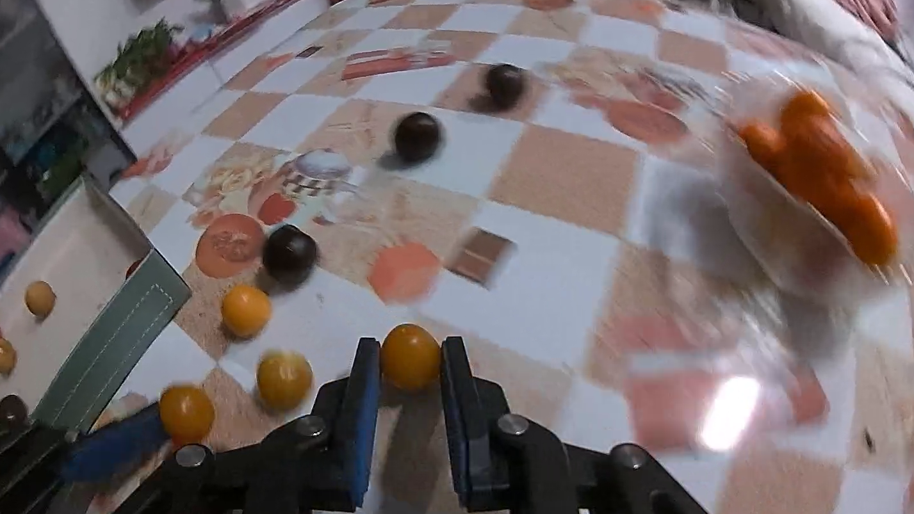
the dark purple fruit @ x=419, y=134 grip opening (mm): 24
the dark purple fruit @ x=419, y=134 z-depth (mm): 190
